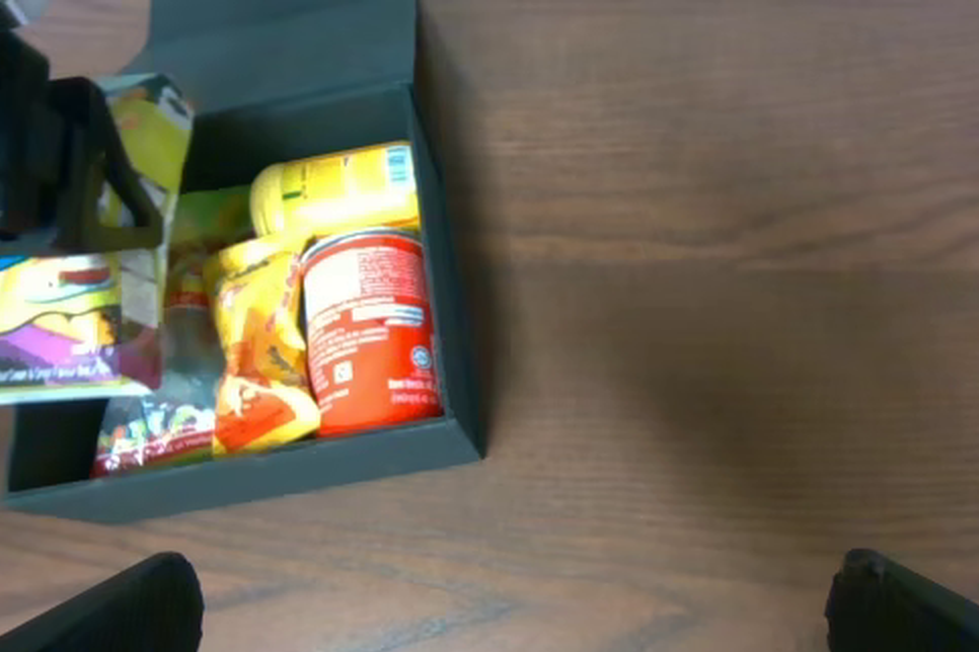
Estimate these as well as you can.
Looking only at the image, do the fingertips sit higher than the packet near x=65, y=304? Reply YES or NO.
NO.
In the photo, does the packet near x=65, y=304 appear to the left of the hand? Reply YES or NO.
YES.
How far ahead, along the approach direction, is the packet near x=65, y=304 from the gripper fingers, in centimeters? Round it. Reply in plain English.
The fingertips would draw even with the packet near x=65, y=304 after a forward move of 18 centimeters.
